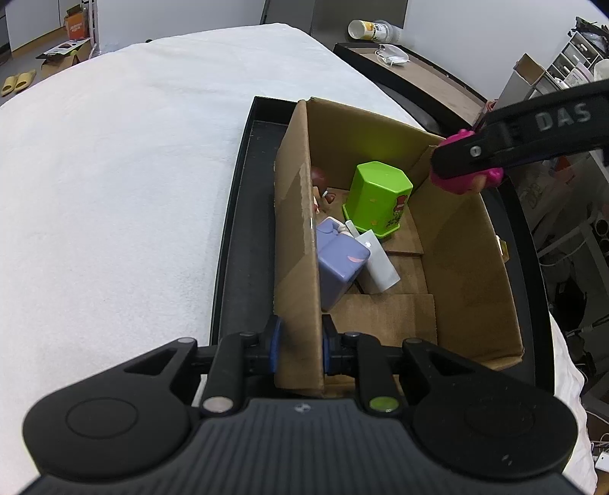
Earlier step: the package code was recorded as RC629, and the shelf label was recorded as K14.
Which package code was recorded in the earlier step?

RC629

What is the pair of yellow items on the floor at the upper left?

A pair of slippers

Quick one: how much further out is the black tray at (x=243, y=243) than the cardboard box at (x=471, y=243)? A rough figure will do.

Around 4 cm

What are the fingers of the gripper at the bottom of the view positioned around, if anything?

The corner of a cardboard box

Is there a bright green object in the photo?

Yes, there is.

